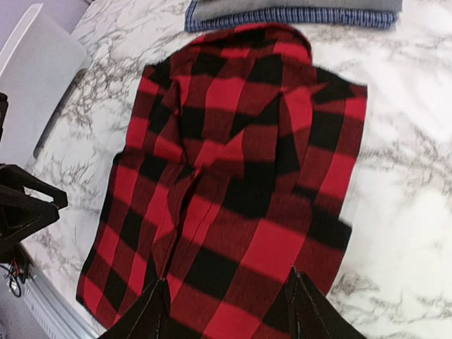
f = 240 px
**Question:** How much approach distance remains between the fingertips and the cloth at (231, 172)?
1. 0.634 m
2. 0.303 m
3. 0.145 m
4. 1.323 m
**Answer:** 3

**Question:** What side-to-side motion aligns the claw with the cloth at (231, 172)?
**Answer:** 0.010 m right

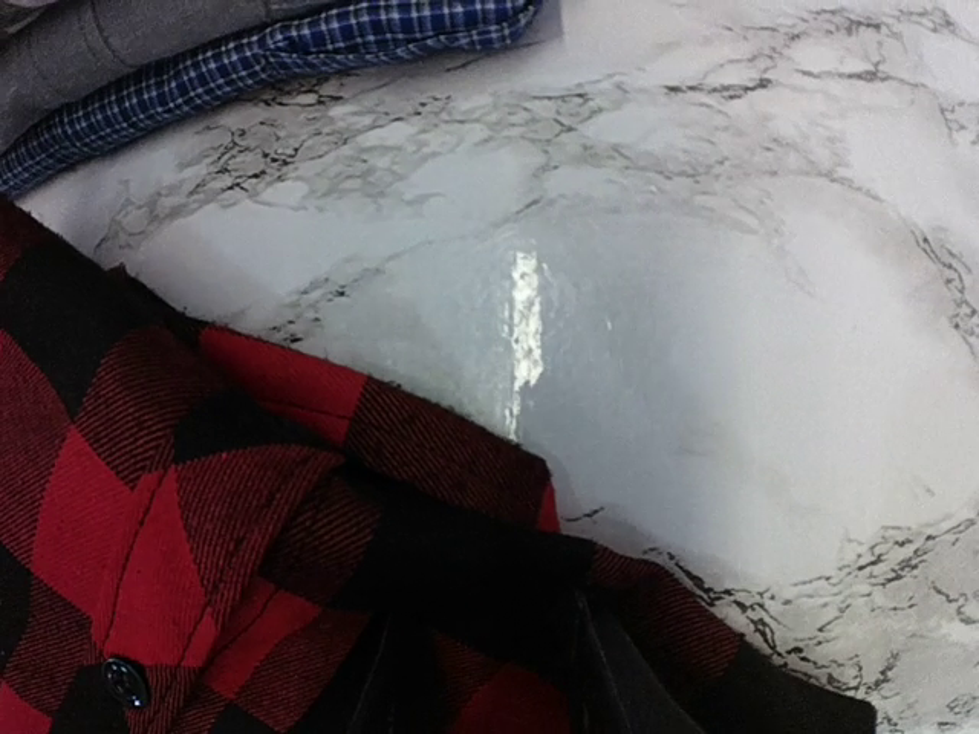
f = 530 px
**Question:** How much approach distance remains between the fingertips and the blue checked shirt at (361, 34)?
1. 0.134 m
2. 0.067 m
**Answer:** 2

**Question:** What side-to-side motion aligns the claw with the cloth at (253, 534)?
1. 0.038 m right
2. 0.038 m left
**Answer:** 2

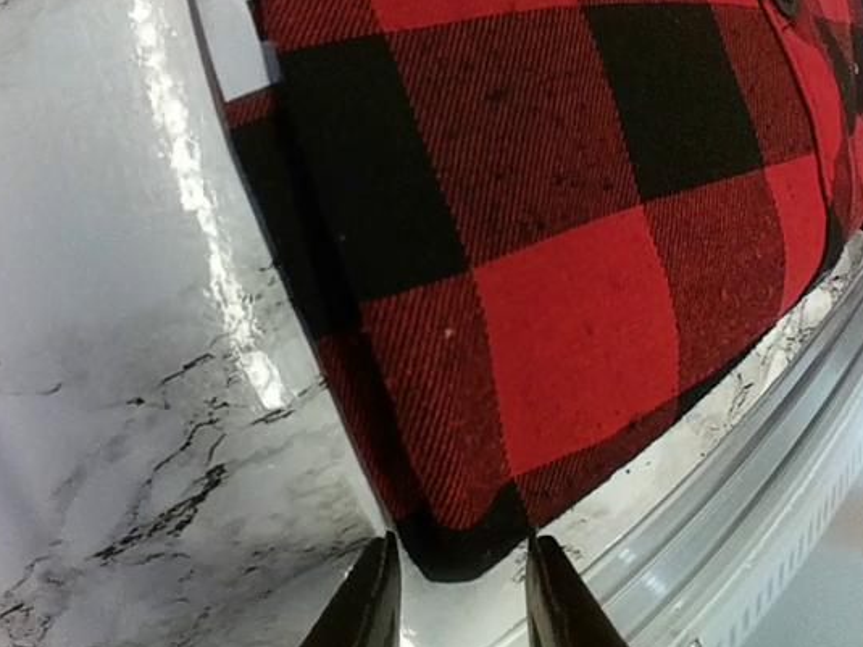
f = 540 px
**Question:** How much approach distance remains between the fingertips and the fabric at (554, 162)?
1. 0.055 m
2. 0.027 m
**Answer:** 2

**Question:** What side-to-side motion aligns the claw with the fabric?
**Answer:** 0.015 m right

